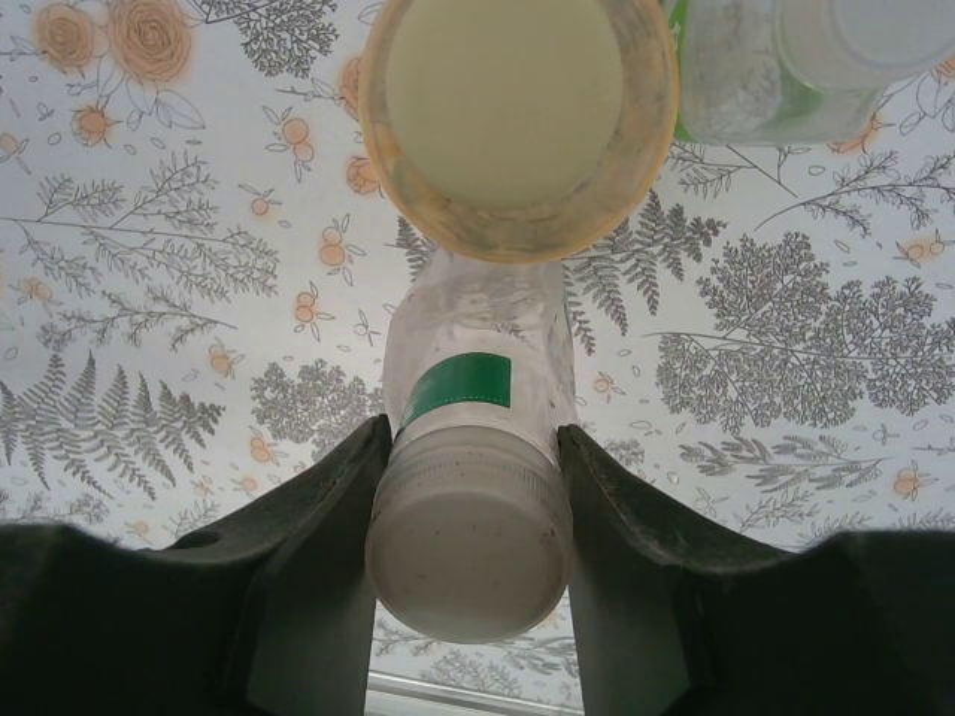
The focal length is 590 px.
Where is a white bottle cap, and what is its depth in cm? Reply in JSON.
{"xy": [470, 545], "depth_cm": 10.9}
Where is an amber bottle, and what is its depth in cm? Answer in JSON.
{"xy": [508, 112], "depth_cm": 7.2}
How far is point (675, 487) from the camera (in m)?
0.33
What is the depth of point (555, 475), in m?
0.12
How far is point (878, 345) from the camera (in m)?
0.29
